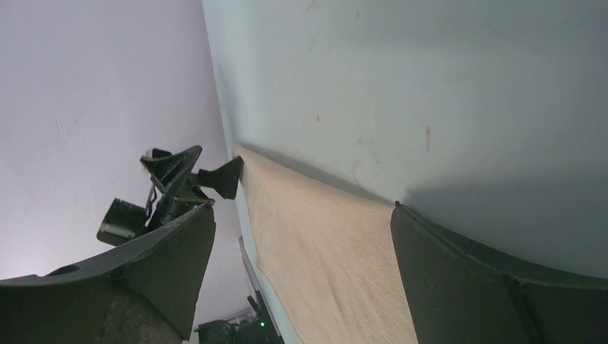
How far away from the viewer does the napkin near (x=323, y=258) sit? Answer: Approx. 263 mm.
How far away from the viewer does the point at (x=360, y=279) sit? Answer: Approx. 202 mm.
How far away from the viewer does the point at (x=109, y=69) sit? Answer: Approx. 648 mm.
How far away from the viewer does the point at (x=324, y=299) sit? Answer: Approx. 283 mm.
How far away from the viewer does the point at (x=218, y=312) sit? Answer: Approx. 983 mm.
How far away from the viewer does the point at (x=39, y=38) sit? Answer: Approx. 587 mm.
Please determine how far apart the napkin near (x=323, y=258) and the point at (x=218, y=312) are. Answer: Approx. 864 mm.
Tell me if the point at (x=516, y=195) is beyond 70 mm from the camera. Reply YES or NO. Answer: YES.
